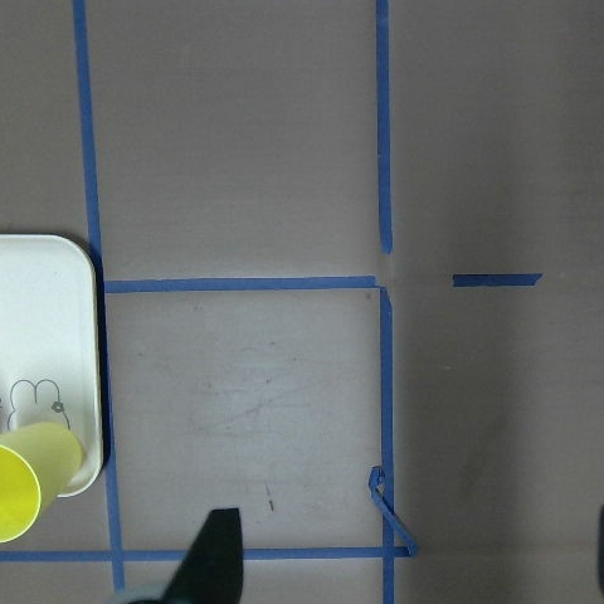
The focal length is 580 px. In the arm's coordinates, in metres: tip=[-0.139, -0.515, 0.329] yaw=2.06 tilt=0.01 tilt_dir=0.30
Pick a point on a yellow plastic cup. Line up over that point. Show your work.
Yellow plastic cup: pixel (6, 502)
Going straight down, the gripper lands at: (393, 327)
Offset right in the image ≈ -0.309 m
Offset up in the image ≈ -0.130 m
Image right, in the arm's axes = (cos(yaw), sin(yaw)) = (cos(2.06), sin(2.06)) = (-0.470, 0.883)
Image up, in the arm's axes = (-sin(yaw), cos(yaw)) = (-0.883, -0.470)
Move = offset right × image right + offset up × image up = -0.309 × (-0.470, 0.883) + (-0.130) × (-0.883, -0.470) = (0.260, -0.212) m
Target = tip + move = (-0.139, -0.515) + (0.260, -0.212) = (0.121, -0.727) m
Distance to move = √(0.260² + (-0.212)²) = 0.335 m
Lined up already (within 0.02 m)? 0.335 ≥ 0.02, so no
